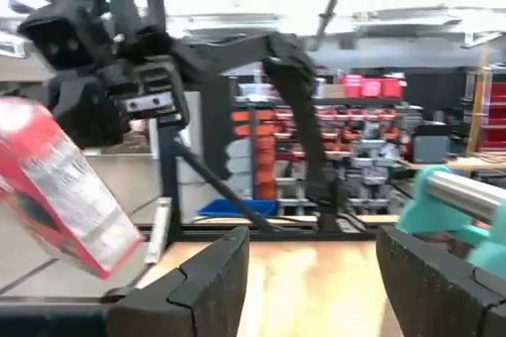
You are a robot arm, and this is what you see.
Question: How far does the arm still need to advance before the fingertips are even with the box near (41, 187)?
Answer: Approx. 0.081 meters.

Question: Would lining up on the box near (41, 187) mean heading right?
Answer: No.

